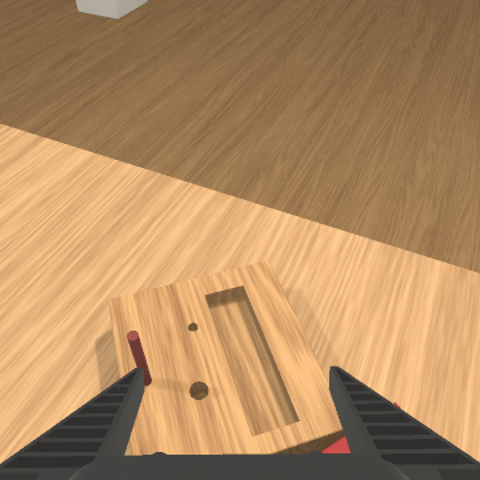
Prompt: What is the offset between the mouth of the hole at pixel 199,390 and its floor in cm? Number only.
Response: 1.4

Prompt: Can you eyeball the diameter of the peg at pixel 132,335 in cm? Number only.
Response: 0.5

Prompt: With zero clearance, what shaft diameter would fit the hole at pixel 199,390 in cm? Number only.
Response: 1.0

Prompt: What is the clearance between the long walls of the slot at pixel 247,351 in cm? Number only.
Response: 2.5

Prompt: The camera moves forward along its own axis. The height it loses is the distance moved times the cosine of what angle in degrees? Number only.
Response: 44

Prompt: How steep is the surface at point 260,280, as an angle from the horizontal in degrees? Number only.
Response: 0

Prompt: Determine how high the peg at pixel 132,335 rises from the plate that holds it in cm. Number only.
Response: 4.4

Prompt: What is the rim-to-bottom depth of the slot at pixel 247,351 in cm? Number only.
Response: 1.1

